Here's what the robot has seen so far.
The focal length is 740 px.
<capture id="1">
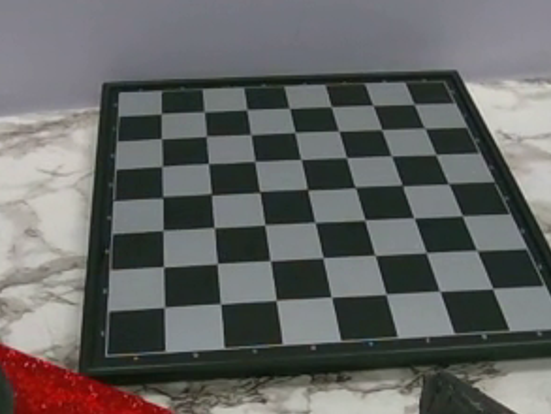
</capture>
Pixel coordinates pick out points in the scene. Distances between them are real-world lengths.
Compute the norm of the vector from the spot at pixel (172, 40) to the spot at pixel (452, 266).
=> 0.312 m
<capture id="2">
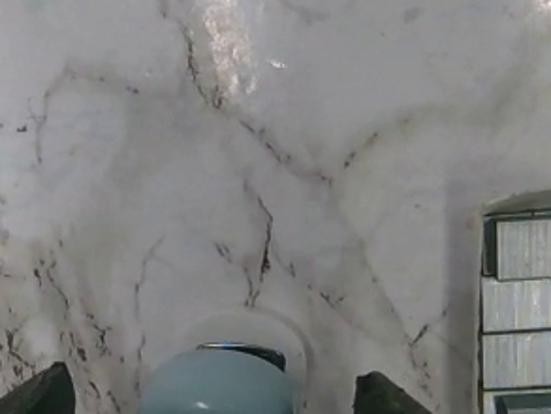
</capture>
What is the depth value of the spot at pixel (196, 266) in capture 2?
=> 0.168 m
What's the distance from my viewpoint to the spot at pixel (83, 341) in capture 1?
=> 0.438 m
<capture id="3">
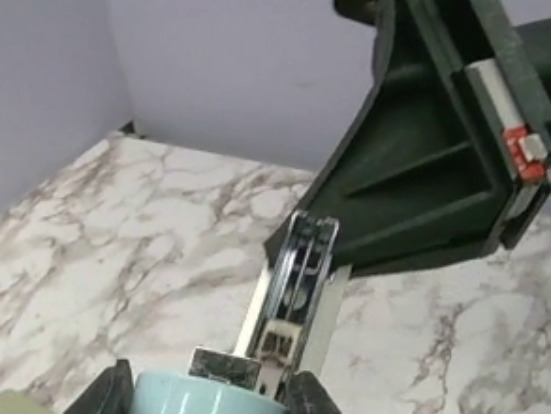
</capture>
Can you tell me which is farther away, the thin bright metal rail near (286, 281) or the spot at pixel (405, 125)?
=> the spot at pixel (405, 125)
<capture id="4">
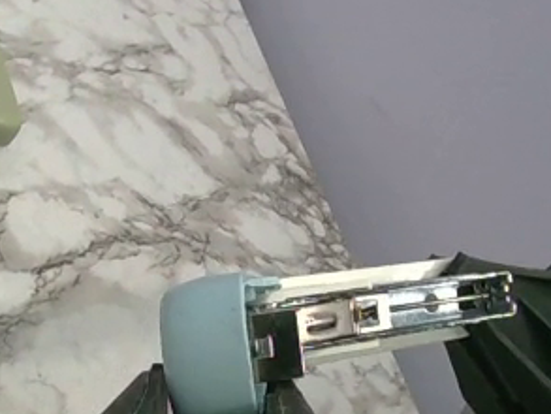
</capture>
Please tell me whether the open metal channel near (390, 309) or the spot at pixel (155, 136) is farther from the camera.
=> the spot at pixel (155, 136)
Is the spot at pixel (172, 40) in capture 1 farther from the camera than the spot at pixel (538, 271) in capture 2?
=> yes
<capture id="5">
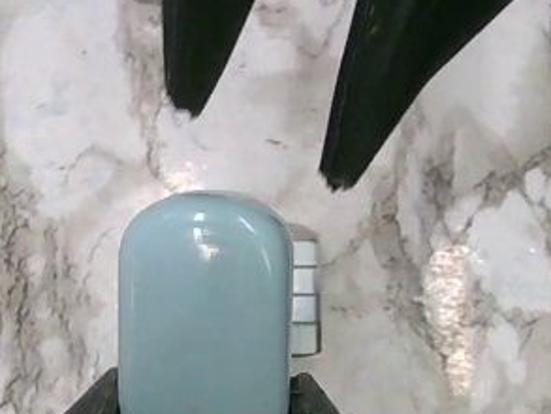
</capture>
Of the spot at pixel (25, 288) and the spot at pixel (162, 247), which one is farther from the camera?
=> the spot at pixel (25, 288)
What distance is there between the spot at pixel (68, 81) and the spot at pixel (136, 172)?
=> 0.062 m
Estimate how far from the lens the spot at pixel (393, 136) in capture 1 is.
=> 0.609 m
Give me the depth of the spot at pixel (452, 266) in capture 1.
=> 0.497 m
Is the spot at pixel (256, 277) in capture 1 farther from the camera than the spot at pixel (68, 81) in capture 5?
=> yes
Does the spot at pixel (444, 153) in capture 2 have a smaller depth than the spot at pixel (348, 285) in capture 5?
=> yes
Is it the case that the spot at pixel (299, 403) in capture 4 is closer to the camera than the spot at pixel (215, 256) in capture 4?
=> yes
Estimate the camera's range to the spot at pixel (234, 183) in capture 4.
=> 0.653 m
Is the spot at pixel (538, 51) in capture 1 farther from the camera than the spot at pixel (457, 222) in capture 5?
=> yes
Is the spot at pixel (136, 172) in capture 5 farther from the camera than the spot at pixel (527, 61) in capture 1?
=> no
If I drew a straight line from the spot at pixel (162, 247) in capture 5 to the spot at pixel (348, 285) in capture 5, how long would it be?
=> 0.225 m
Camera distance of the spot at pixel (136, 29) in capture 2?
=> 0.165 m
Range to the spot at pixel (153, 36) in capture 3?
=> 0.906 m
